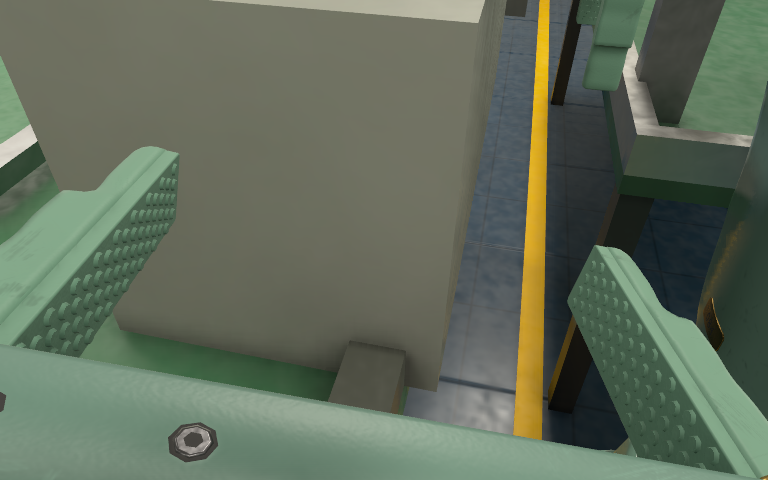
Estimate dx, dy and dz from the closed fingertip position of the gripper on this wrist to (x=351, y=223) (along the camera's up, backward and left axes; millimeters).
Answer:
(10, -257, 24)

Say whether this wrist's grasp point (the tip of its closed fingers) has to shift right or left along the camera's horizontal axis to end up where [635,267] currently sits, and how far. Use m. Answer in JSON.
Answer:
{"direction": "right", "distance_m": 0.064}

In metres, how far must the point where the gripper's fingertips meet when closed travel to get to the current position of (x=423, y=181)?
0.224

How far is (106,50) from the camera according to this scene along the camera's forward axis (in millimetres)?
364

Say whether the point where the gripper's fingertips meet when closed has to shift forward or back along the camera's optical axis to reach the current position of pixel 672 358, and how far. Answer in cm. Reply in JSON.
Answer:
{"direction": "back", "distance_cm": 3.8}

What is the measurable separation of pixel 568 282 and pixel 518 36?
2227 millimetres

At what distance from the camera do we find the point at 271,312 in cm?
49.4

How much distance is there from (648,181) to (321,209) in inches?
30.55

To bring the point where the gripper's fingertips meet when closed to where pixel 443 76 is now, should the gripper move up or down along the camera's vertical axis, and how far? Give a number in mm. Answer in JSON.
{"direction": "up", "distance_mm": 91}

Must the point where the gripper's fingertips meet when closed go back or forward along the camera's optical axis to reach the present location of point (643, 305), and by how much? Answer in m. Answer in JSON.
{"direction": "back", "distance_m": 0.022}

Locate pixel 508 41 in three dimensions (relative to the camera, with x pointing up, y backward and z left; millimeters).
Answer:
(1222, -3481, -767)

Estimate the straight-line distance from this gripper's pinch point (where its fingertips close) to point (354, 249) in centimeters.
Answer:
27.3

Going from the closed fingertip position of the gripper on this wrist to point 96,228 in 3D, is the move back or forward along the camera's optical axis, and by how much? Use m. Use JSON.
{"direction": "back", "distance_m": 0.047}

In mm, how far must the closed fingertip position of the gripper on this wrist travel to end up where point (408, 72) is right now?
199

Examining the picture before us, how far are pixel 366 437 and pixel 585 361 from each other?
1.385 m

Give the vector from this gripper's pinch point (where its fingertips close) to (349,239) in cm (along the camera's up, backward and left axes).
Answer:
(-0.2, -26.7, 2.6)

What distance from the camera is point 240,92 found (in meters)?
0.361

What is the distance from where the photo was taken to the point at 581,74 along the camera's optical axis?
3111mm

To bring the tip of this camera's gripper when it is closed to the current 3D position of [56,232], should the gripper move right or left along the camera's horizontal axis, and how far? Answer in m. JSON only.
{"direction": "left", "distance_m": 0.059}

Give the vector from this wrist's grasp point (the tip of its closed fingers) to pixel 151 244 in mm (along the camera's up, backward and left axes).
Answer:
(-3, 21, 55)
